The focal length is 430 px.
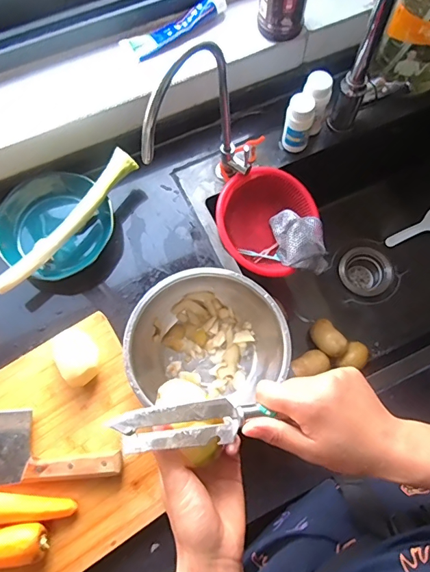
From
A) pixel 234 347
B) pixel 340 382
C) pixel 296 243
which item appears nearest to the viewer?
pixel 340 382

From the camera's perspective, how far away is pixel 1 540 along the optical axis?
47.2 cm

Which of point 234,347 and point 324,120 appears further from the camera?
point 324,120

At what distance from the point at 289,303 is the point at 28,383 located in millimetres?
900

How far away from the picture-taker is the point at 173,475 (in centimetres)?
32.4

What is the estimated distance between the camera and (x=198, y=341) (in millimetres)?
600

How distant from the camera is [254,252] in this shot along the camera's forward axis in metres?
0.702

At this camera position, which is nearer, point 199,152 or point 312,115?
point 312,115

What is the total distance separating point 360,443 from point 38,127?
595 millimetres

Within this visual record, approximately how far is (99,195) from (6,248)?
153 mm

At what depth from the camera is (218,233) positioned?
0.659 metres

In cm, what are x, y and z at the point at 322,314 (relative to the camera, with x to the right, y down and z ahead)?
(33.9, 9.0, 133.2)

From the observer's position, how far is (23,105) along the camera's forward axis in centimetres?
64.9

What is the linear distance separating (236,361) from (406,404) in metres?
0.240

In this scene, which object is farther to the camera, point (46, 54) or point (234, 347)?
point (46, 54)

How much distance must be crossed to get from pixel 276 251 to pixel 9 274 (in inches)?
16.02

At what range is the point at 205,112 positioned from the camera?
698 millimetres

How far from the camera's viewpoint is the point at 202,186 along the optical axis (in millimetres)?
689

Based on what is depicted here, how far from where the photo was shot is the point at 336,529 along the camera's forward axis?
390 millimetres

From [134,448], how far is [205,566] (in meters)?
0.102

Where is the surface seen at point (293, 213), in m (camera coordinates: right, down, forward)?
(0.122, -0.111, 0.658)

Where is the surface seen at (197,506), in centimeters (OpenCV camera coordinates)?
(-1.3, 16.7, 31.8)

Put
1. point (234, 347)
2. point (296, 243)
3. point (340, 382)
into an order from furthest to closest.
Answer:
1. point (296, 243)
2. point (234, 347)
3. point (340, 382)
